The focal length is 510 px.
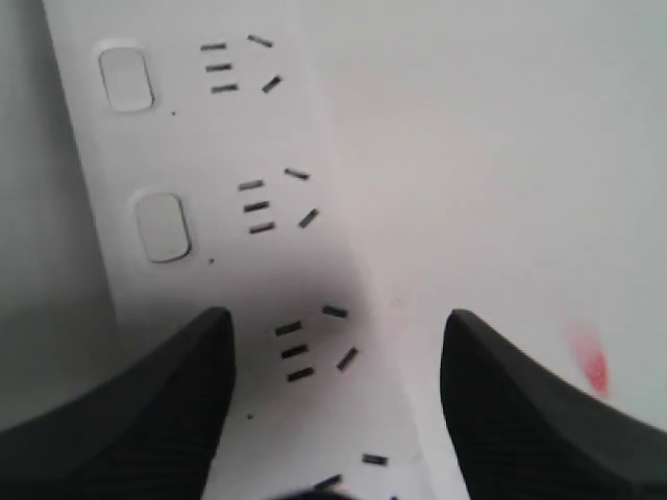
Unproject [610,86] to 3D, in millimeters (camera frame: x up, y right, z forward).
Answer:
(68, 134, 251)

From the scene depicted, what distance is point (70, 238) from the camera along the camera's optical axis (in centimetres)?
15.3

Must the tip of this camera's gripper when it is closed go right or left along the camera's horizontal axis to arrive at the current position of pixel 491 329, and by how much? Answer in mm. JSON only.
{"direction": "right", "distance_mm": 31}

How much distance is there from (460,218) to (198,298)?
0.382 feet

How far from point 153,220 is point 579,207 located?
0.609 feet

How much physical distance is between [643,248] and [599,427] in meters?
0.206

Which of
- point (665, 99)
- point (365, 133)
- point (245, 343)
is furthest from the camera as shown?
point (665, 99)

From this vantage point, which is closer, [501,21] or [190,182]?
[190,182]

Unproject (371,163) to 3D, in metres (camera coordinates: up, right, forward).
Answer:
(0.025, 0.015, 0.199)

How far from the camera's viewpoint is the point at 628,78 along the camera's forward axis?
0.256m

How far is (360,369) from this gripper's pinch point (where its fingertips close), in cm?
3.3

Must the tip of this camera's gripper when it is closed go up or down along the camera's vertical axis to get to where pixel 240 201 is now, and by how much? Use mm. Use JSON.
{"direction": "up", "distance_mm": 41}

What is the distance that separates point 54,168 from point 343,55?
0.110 meters

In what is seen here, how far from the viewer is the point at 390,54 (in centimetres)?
21.0

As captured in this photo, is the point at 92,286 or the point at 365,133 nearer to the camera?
the point at 92,286

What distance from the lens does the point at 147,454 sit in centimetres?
6.8

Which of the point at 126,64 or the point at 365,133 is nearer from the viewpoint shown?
the point at 126,64

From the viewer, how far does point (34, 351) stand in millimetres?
144

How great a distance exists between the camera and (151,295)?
13.6cm

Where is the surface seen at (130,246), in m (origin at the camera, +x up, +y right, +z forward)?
(-0.005, -0.054, 0.137)

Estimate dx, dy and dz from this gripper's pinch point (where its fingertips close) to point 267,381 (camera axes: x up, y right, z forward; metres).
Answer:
(-0.009, -0.020, 0.021)

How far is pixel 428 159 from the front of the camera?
0.210 meters

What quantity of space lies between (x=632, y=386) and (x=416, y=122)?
0.494 ft

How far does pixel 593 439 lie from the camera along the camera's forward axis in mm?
66

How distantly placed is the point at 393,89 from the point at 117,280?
12.9cm

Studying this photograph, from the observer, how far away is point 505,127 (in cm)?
22.6

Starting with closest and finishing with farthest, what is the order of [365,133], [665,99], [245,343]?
1. [245,343]
2. [365,133]
3. [665,99]
